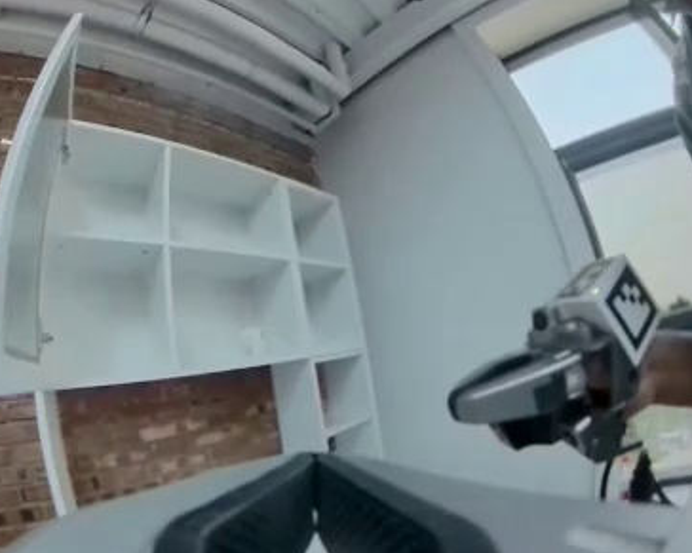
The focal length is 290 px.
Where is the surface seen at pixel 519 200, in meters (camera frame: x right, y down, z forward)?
(0.767, -0.345, 1.201)

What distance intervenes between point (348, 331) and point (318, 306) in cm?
18.2

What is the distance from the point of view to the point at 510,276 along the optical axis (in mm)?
1192

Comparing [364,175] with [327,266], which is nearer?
[327,266]

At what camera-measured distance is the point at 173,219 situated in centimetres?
93.0

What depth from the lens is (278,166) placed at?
1.640 metres

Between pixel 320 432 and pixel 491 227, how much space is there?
112.8 centimetres

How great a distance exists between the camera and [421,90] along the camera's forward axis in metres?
1.515

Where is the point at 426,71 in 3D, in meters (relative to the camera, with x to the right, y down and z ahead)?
(0.485, -1.178, 1.501)

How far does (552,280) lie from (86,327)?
1664 millimetres

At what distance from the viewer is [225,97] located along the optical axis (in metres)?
1.406

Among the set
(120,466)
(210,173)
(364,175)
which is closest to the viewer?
(120,466)

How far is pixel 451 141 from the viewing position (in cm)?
140.1

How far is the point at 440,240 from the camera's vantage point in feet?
4.555

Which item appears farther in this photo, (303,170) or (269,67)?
(303,170)

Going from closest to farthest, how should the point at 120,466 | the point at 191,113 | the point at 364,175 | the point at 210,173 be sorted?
1. the point at 120,466
2. the point at 210,173
3. the point at 191,113
4. the point at 364,175

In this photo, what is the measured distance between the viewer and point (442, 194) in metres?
1.404

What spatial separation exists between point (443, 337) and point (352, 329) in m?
0.449

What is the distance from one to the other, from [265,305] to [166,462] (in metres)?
0.688

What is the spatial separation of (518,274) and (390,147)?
0.950 meters

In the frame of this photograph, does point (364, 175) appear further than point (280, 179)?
Yes

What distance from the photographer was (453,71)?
141.0cm

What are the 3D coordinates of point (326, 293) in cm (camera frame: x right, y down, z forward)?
(-8.7, 7.5, 127.8)
